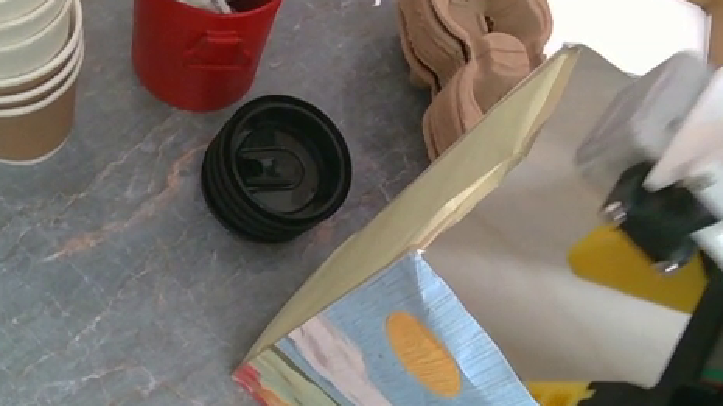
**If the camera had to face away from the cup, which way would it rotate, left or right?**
right

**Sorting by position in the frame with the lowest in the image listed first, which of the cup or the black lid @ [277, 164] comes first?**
the black lid

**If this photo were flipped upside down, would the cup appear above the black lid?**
no

